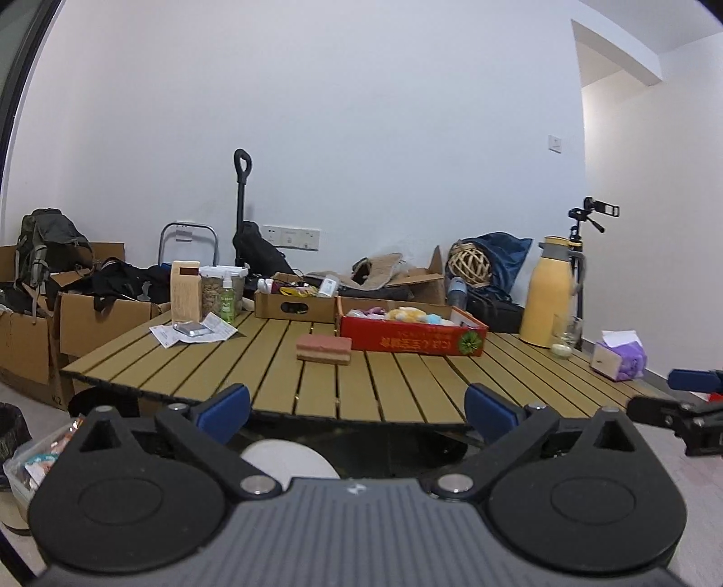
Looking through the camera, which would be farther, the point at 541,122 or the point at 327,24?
the point at 541,122

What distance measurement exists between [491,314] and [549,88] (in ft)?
4.704

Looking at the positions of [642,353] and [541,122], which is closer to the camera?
[642,353]

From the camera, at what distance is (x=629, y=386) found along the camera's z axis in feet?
1.842

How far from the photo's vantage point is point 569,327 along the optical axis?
73.3 centimetres

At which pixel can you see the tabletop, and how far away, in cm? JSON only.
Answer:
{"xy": [316, 384], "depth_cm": 51.6}

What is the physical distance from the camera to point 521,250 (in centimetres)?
130.0

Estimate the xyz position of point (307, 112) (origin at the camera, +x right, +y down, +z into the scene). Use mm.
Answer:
(-226, -848, 1310)

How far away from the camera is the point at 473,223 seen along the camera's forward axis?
146.4 cm

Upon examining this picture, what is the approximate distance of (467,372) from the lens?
62.9 centimetres

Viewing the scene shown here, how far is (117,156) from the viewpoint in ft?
4.052

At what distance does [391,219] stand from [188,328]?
1013 mm

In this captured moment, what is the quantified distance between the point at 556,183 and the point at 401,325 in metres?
1.389

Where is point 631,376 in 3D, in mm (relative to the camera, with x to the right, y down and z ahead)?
(641, 170, 587)

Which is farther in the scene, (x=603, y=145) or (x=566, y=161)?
(x=603, y=145)

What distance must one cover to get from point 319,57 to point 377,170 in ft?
2.084

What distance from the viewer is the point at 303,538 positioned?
45 mm

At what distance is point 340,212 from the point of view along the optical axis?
55.70 inches
